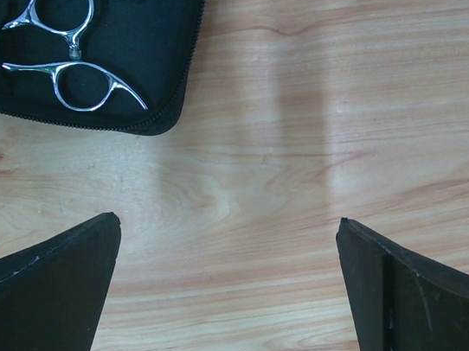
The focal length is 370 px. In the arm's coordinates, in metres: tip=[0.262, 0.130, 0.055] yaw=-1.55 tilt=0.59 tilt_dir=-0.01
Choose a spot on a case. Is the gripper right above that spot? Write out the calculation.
Case: pixel (139, 38)
Going straight down, the gripper lands at: (229, 189)
Gap right in the image ≈ -0.037 m
Gap up in the image ≈ 0.073 m
Image right, in the arm's axes = (cos(yaw), sin(yaw)) = (cos(-1.55), sin(-1.55)) = (0.021, -1.000)
Image up, in the arm's axes = (-sin(yaw), cos(yaw)) = (1.000, 0.021)
Move = gap right × image right + gap up × image up = -0.037 × (0.021, -1.000) + 0.073 × (1.000, 0.021) = (0.072, 0.039) m
Goal = tip + move = (0.262, 0.130) + (0.072, 0.039) = (0.334, 0.169) m
Distance to move = √(0.072² + 0.039²) = 0.082 m
Lined up (within 0.02 m)? 0.082 ≥ 0.02, so no
